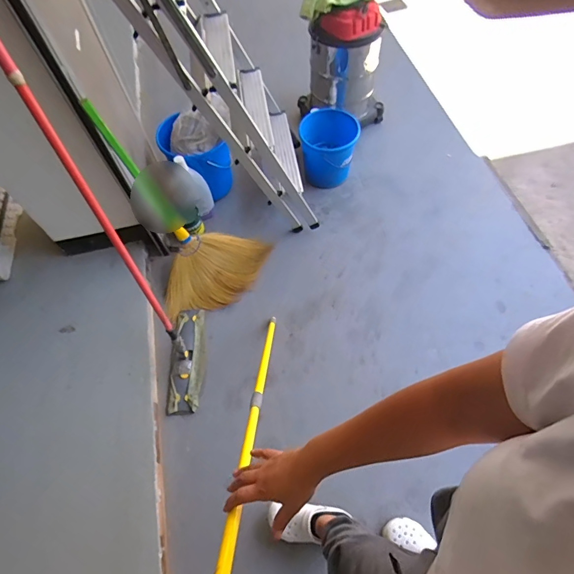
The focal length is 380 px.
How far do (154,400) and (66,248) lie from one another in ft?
2.44

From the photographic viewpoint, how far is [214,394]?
1.37 meters

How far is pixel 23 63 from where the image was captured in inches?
37.59

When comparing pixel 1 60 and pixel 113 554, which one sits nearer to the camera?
pixel 1 60

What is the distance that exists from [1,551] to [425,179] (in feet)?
6.75

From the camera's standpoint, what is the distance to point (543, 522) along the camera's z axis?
200mm

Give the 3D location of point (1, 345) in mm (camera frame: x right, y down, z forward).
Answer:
(-1061, 219, 1430)

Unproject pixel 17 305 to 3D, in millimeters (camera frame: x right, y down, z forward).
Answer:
(-1060, 75, 1513)

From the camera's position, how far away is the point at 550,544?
19.4cm

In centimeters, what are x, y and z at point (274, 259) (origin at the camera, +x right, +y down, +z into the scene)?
(-5.1, -11.1, 156.3)

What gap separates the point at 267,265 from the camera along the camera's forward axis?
61.06 inches

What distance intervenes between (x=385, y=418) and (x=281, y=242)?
1.22 metres

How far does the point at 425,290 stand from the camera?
1.57m

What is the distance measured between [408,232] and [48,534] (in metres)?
1.70

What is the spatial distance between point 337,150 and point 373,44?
0.47 meters

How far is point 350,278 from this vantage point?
1586 millimetres

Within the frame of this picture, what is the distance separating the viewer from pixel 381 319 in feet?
4.96

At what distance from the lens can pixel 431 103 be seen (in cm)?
202.3

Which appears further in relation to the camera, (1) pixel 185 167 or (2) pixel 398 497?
(1) pixel 185 167

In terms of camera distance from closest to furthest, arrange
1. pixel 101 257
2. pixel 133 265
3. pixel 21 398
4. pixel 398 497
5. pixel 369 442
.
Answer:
pixel 369 442 → pixel 133 265 → pixel 398 497 → pixel 21 398 → pixel 101 257

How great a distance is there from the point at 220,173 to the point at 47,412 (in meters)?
1.11

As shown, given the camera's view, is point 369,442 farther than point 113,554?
No

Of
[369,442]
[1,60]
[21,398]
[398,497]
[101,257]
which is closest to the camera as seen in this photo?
[369,442]
